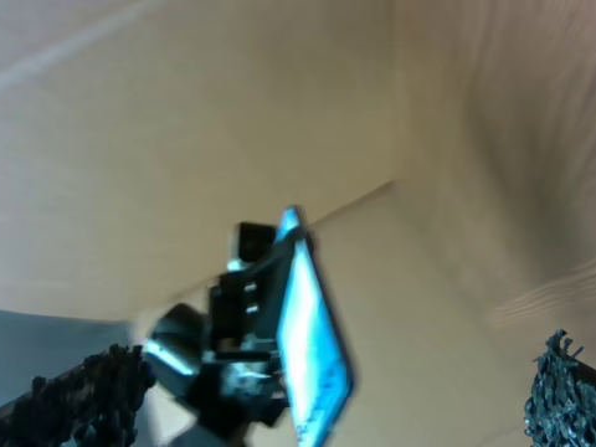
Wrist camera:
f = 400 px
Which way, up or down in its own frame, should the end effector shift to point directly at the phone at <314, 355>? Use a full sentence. In the end effector's frame, the vertical direction toward the phone at <314, 355> is down.
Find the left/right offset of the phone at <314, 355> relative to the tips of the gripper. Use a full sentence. I need to move sideways to line up with the phone at <314, 355>, and the move is 2 centimetres to the left.
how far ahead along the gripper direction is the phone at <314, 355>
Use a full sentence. In the pointing direction, the distance still to close between the jaws and the phone at <314, 355> is 11 centimetres.
